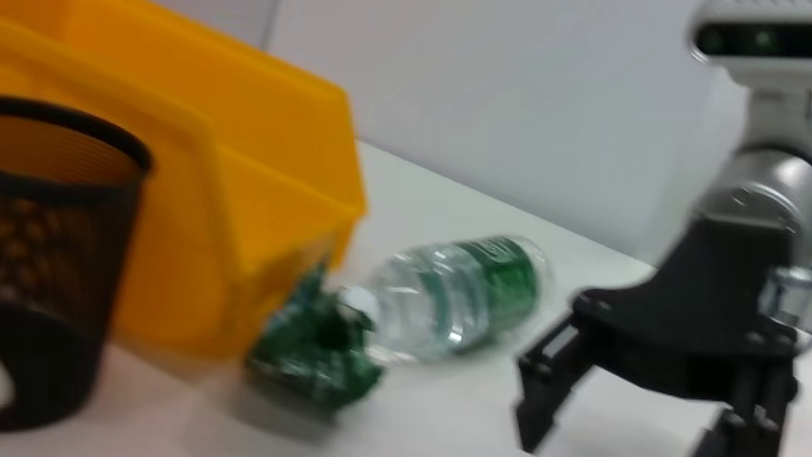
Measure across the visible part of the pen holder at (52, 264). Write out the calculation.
True size ≈ 12.2 cm
Opposite edges: (75, 112), (75, 412)
Size in pixels = 412 - 112 = 300 px
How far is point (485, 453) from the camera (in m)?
0.45
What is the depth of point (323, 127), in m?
0.51
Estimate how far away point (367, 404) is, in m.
0.45
